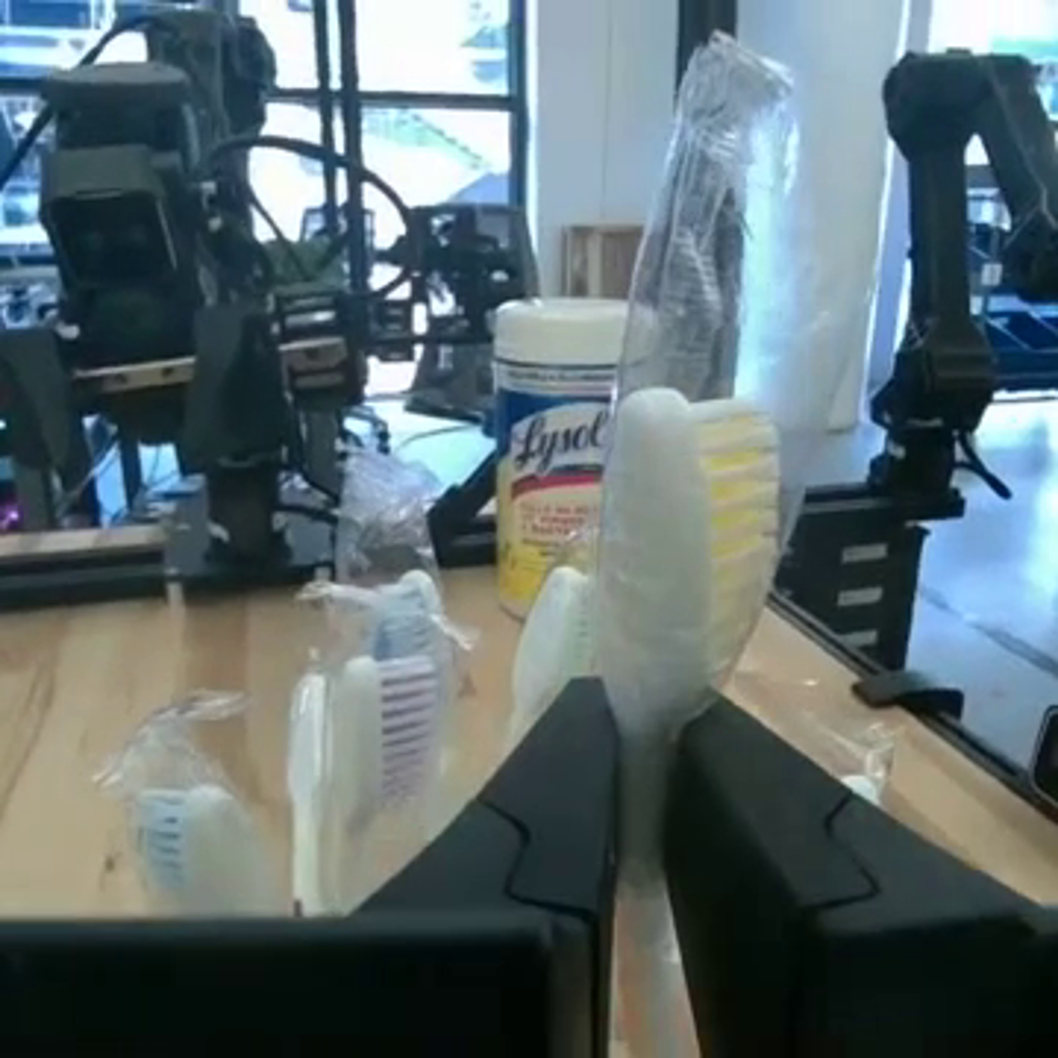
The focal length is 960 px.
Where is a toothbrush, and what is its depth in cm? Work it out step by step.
Position in the image: (695, 465)
Opposite edges: (593, 628), (745, 642)
Size in the image = sqrt((745 - 593)^2 + (642 - 628)^2) = 153 px
True size ≈ 1.5 cm
Depth = focal length * true size / size in the image = 960 * 1.5 / 153 = 9.4 cm
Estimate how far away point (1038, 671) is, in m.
2.23
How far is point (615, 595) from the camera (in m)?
0.09
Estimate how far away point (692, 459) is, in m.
0.09
